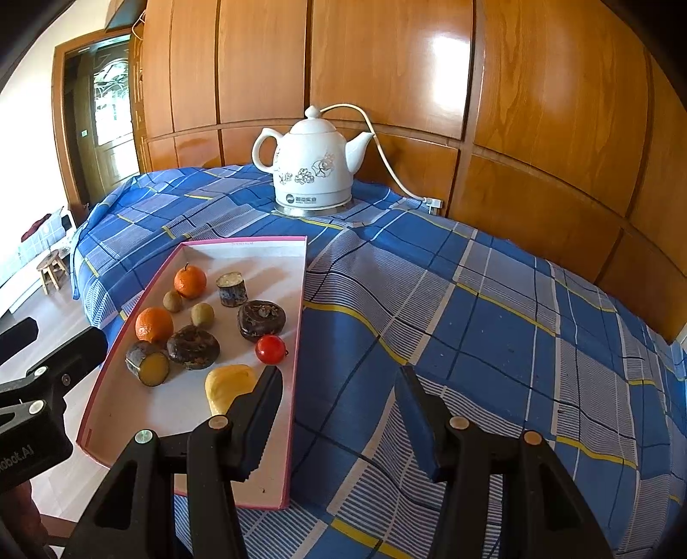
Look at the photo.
Tell me the distance from the camera to the spot at pixel <472, 367>. (in centimetres) A rough figure will do. Say it as you would aloud.
=> twenty-four centimetres
What's the range from the camera to the spot at pixel <534, 256> (centimetres)? A rough figure will do. Say it as you would aloud.
=> forty-one centimetres
What's the z-distance of the spot at pixel <337, 514> from the camera (centimetres)? A rough figure will do. Say it as you would aloud.
=> thirteen centimetres
Say the depth of the spot at pixel <373, 81>. (in centimetres) A rough figure will do. Say it as you would aloud.
=> forty-one centimetres
How far back from the lens is the spot at pixel <436, 175> (centimetres)? A rough figure will do. Say it as you would aloud.
=> forty-eight centimetres
the spot at pixel <433, 273> vs the spot at pixel <254, 472>, which is further away
=> the spot at pixel <433, 273>
